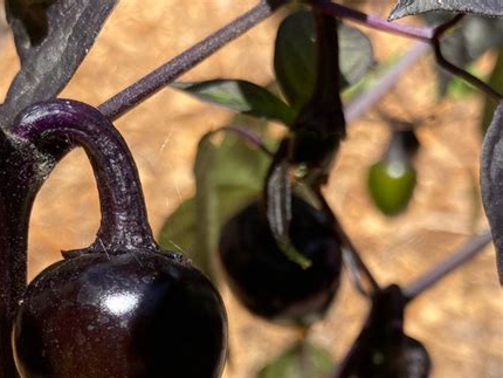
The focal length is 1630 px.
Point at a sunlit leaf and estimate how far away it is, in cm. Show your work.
Location: (228, 185)
Endpoints: (178, 251), (247, 143)
Span in pixels = sqrt((247 - 178)^2 + (251 - 143)^2) = 128 px
Physical span: about 2.1 cm
Distance from the camera = focal length * physical span / span in pixels = 1630 * 2.1 / 128 = 26.7 cm
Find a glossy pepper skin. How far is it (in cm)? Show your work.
Location: (121, 342)
Endpoints: (13, 335), (224, 349)
Span in pixels = sqrt((224 - 13)^2 + (349 - 335)^2) = 211 px
Physical span: about 2.3 cm
Distance from the camera = focal length * physical span / span in pixels = 1630 * 2.3 / 211 = 17.8 cm
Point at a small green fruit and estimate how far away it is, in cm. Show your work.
Location: (394, 173)
Endpoints: (385, 214), (406, 129)
Span in pixels = sqrt((406 - 385)^2 + (214 - 129)^2) = 88 px
Physical span: about 1.7 cm
Distance from the camera = focal length * physical span / span in pixels = 1630 * 1.7 / 88 = 31.5 cm
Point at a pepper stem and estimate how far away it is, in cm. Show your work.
Location: (103, 164)
Endpoints: (49, 101), (151, 248)
Span in pixels = sqrt((151 - 49)^2 + (248 - 101)^2) = 179 px
Physical span: about 2.0 cm
Distance from the camera = focal length * physical span / span in pixels = 1630 * 2.0 / 179 = 18.2 cm
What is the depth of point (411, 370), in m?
0.262
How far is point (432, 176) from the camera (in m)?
0.423
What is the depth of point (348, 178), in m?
0.430
